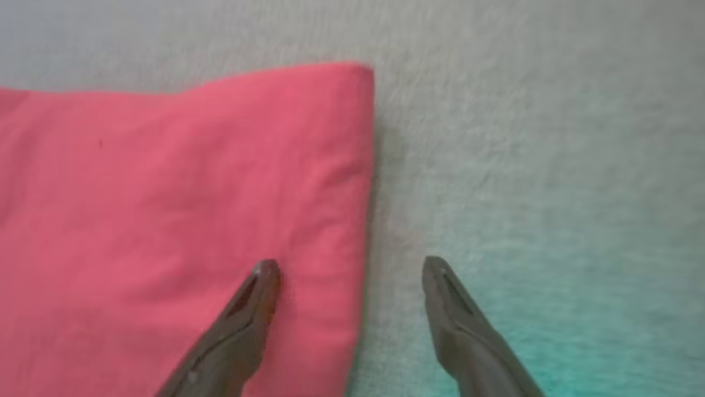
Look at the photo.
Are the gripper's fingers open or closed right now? They are open.
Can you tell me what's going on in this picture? Two dark gripper fingers reach in from the bottom edge over a piece of red fabric lying on a greyish surface that turns teal toward the lower right.
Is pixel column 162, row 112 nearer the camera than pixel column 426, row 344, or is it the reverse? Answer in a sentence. Pixel column 426, row 344 is in front.
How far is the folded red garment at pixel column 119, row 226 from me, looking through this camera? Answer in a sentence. Its depth is about 132 mm.
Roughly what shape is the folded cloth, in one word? Rectangular
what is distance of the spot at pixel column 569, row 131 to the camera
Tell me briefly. 104 mm.
